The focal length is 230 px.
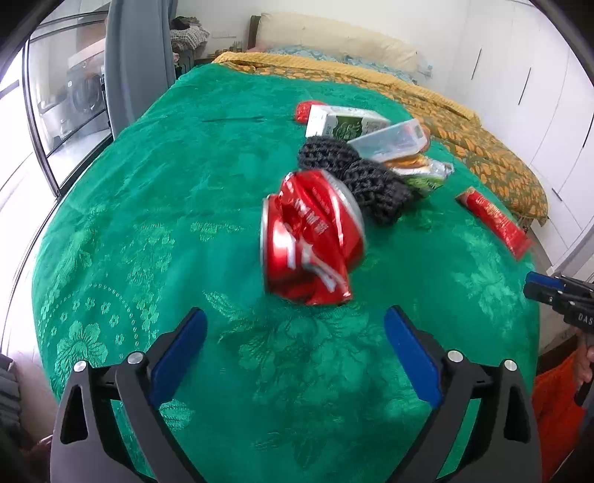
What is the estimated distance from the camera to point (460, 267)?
17.2 cm

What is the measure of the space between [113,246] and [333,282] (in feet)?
0.544

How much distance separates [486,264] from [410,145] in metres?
0.152

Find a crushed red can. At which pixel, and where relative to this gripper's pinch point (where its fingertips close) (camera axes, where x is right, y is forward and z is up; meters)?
[310, 238], offset (0.007, -0.019, 0.040)

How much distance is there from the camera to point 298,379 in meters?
0.105

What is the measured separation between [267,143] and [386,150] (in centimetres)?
14.3

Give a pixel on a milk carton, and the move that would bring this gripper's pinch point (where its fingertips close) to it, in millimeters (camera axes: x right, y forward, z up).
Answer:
[343,121], offset (61, 120, 197)

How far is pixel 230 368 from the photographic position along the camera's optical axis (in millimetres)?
104

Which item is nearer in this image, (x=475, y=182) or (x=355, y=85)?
(x=475, y=182)

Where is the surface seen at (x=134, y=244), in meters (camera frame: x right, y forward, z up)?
(-0.123, 0.143, 0.004)

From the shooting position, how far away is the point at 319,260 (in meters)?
0.102

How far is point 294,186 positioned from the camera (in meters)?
0.139

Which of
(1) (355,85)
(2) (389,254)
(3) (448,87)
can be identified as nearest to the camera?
(2) (389,254)

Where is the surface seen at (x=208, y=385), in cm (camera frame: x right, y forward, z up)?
(-4.5, 9.6, -7.0)

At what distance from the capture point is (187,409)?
0.085 metres

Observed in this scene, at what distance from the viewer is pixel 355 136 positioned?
10.85 inches

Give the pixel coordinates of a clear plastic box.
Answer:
(392,139)

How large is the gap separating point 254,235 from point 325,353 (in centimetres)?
9.5

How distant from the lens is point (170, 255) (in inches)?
5.59

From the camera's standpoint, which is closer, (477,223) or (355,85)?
(477,223)
